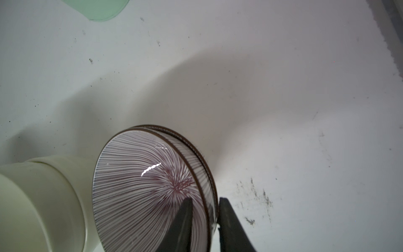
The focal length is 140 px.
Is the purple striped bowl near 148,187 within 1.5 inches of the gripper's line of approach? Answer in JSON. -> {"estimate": false}
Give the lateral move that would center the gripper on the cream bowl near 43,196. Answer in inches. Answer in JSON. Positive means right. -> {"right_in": -5.0}
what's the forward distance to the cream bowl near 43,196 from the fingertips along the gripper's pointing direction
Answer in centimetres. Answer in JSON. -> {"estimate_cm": 1.3}
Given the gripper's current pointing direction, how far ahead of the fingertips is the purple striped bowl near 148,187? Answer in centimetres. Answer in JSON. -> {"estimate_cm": 3.4}
